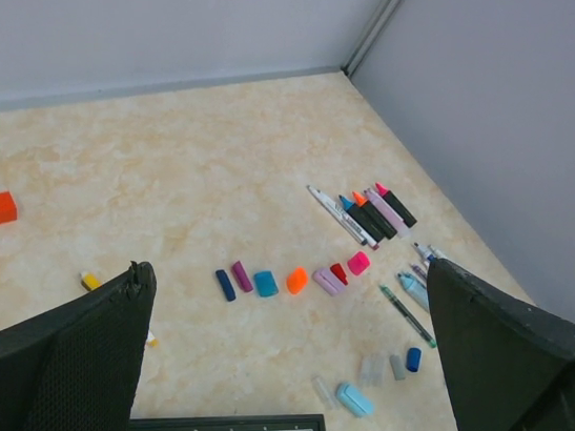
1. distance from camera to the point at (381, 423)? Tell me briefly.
Looks like 55.9 centimetres.
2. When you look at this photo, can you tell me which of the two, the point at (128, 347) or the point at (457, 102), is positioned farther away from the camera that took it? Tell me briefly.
My answer is the point at (457, 102).
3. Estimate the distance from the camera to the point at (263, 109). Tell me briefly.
Close to 80.7 centimetres.
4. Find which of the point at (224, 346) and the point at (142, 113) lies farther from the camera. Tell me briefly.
The more distant is the point at (142, 113).
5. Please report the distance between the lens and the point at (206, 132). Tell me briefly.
It's about 71.8 centimetres away.
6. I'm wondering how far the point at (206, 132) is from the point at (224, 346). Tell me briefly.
approx 34.2 centimetres
